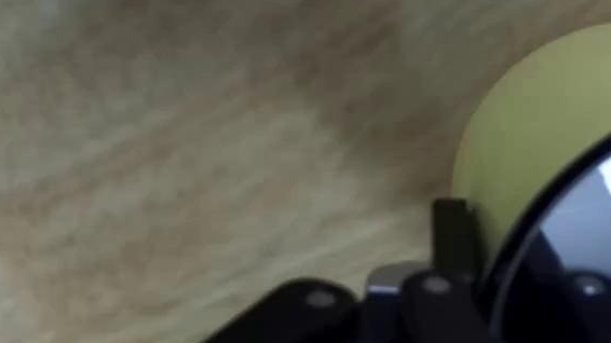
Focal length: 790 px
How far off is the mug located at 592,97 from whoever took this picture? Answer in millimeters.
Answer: 143 millimeters.
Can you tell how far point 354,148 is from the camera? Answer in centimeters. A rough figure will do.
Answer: 22 centimeters.
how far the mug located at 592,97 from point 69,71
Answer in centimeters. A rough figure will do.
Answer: 14 centimeters.
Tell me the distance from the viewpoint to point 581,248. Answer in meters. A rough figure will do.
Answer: 0.21 meters.
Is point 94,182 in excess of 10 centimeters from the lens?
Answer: Yes.
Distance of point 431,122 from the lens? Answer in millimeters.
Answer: 214 millimeters.
